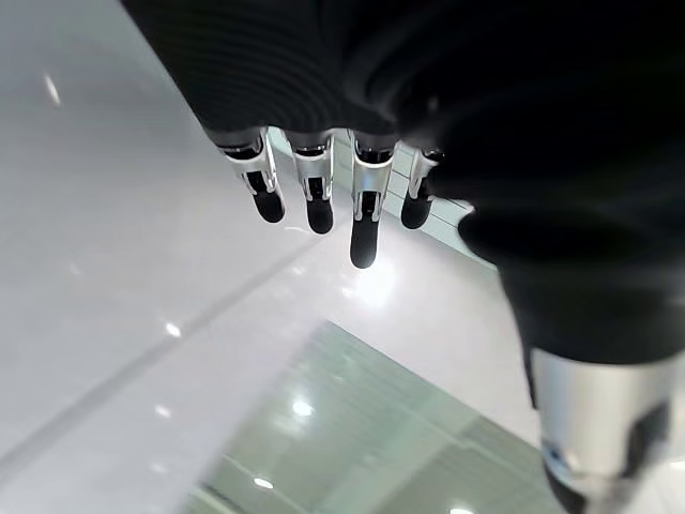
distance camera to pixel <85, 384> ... 49.3 centimeters
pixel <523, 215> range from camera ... 6.2 centimeters
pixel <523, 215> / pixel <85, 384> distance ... 62.7 centimeters
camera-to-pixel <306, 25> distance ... 5.7 centimeters
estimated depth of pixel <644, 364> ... 7.4 centimeters
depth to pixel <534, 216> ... 6.1 centimeters
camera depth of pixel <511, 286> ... 7.7 centimeters
